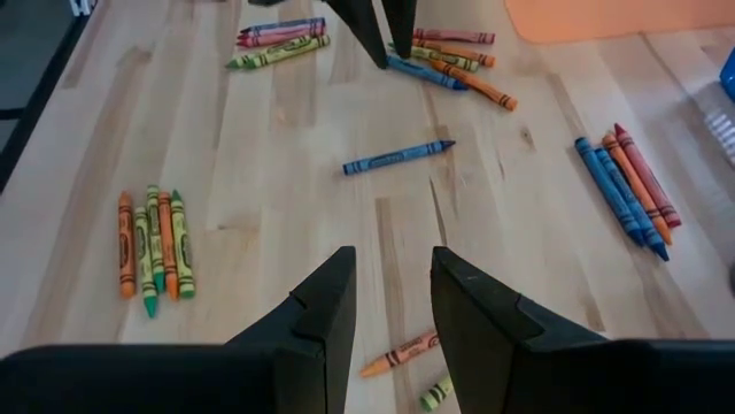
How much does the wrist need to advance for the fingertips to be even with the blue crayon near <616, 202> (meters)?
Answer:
Looks like 0.147 m.
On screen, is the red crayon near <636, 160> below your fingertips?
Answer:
Nope.
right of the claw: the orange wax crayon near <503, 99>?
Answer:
Yep.
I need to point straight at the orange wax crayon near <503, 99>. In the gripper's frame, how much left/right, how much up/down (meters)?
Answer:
Move 0.105 m to the right and 0.028 m up.
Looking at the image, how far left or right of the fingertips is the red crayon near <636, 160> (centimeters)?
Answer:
About 18.8 cm to the right.
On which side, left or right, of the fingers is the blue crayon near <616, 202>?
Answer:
Right!
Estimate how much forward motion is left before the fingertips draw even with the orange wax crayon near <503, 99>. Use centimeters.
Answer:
23.0 cm forward.
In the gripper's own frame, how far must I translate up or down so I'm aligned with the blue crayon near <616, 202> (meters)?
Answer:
The up/down offset of the blue crayon near <616, 202> from the tool axis, in the gripper's frame, is 0.034 m down.
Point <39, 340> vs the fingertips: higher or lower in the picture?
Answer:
In the picture, point <39, 340> appears lower than the fingertips.
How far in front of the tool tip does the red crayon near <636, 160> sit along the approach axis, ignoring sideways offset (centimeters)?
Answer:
Something like 17.2 cm.
